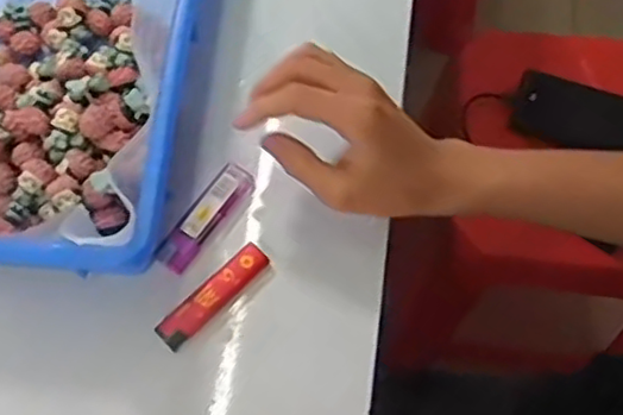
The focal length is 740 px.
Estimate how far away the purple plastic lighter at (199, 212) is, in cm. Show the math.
Opposite edges: (244, 169), (165, 264)
Physical span ≈ 7.9 cm
Span in the image = √((244 − 165)² + (264 − 169)²) = 124 px
Depth = focal length × physical span ÷ span in the image = 740 × 7.9 ÷ 124 = 47.1 cm
